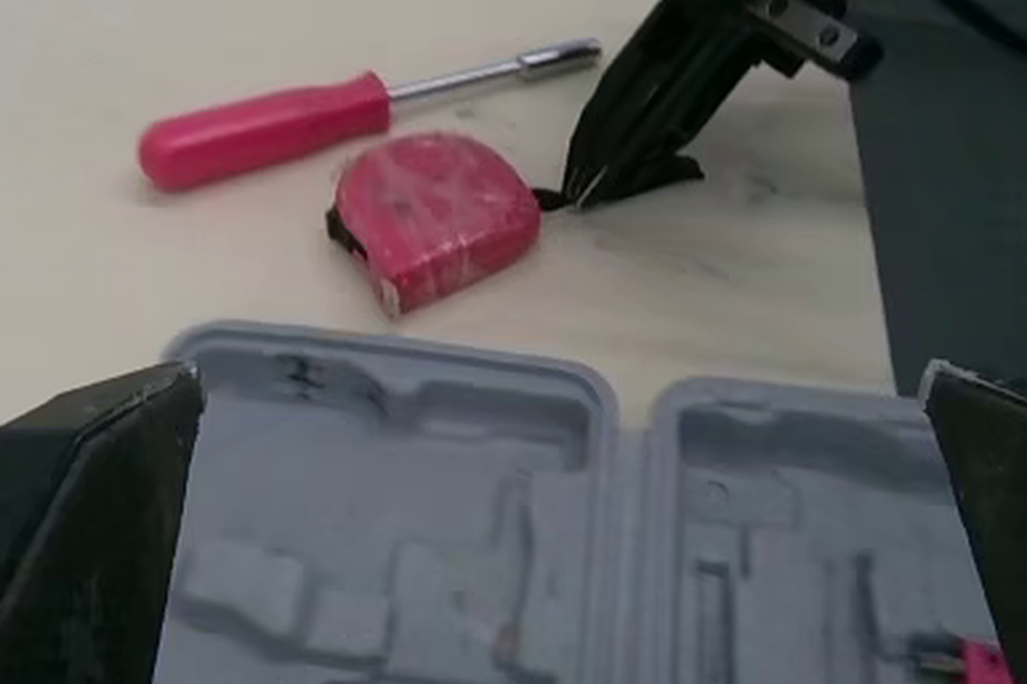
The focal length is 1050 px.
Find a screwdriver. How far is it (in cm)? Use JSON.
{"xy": [198, 147], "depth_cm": 34.0}
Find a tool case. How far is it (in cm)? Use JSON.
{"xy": [517, 664], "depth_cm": 22.5}
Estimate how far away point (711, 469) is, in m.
0.256
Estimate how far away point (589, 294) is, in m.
0.313
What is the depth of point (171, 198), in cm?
34.3
